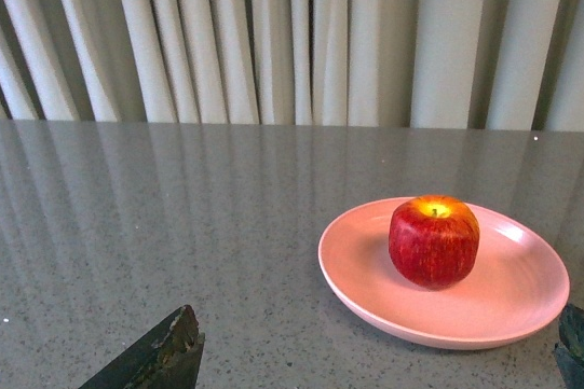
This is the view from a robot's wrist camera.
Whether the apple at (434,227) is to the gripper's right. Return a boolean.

true

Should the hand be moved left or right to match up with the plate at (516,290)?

right

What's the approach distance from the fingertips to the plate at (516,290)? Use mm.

around 185 millimetres

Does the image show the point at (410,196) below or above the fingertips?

above

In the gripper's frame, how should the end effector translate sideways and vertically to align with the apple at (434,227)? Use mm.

right: 64 millimetres and down: 88 millimetres

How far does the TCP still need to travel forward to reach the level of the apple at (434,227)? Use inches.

around 7.3 inches

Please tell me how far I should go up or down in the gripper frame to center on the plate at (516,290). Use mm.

down: 145 millimetres

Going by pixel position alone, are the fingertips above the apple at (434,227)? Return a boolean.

false

